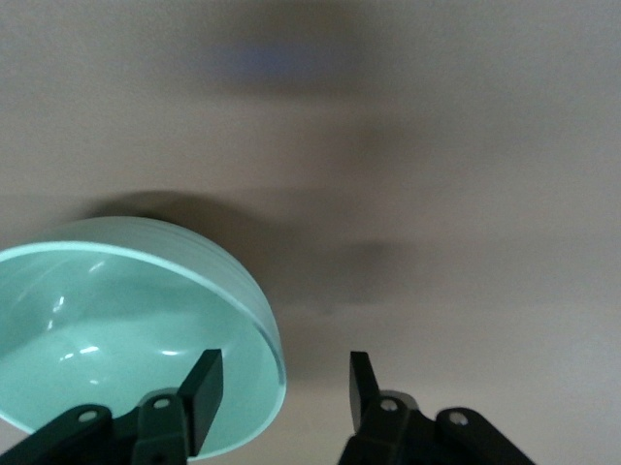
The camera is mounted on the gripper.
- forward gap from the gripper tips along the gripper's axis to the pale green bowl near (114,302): 2.9 cm.
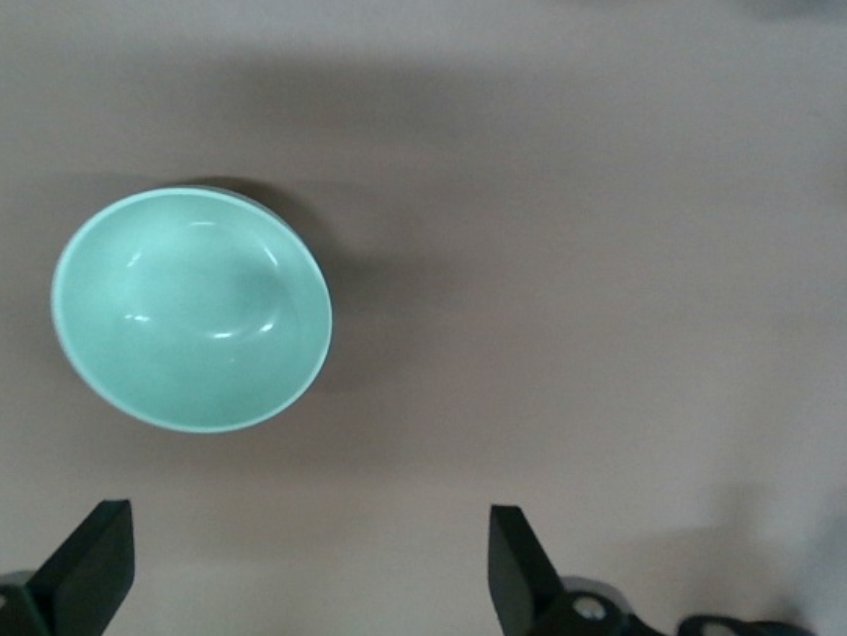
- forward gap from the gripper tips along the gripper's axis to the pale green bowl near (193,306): 19.0 cm.
